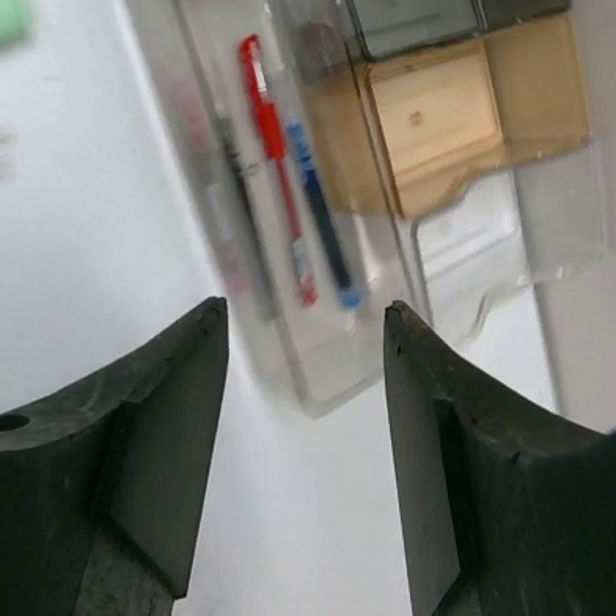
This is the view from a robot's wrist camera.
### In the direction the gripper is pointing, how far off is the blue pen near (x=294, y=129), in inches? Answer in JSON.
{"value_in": 7.3}

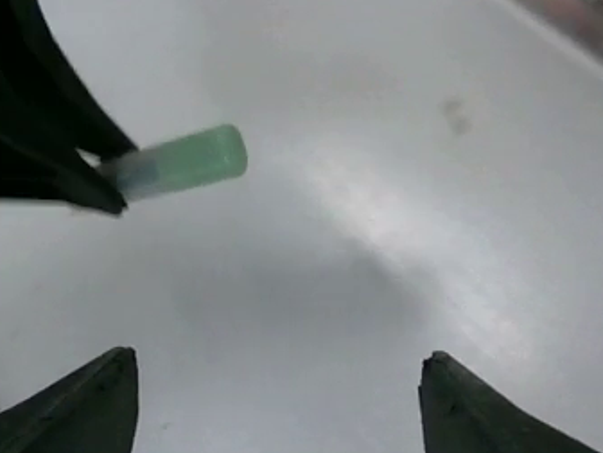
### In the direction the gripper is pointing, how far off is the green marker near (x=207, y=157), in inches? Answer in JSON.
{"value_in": 6.0}

